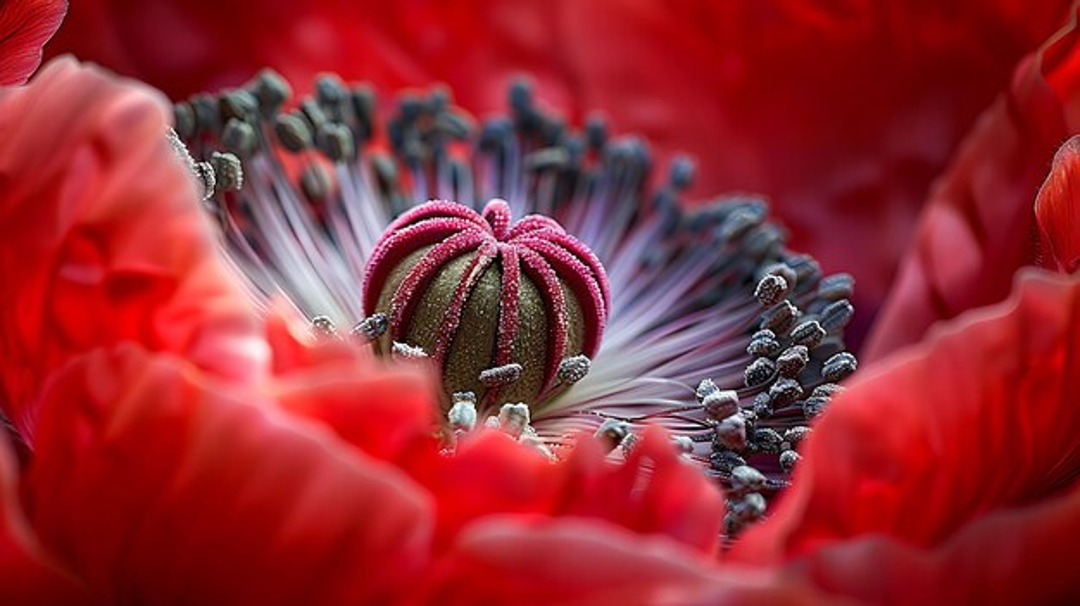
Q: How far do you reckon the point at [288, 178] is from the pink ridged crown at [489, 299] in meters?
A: 0.025 metres
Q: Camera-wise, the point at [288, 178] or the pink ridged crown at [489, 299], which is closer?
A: the pink ridged crown at [489, 299]
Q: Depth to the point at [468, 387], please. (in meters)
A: 0.128 metres
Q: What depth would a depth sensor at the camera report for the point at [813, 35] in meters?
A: 0.156 metres
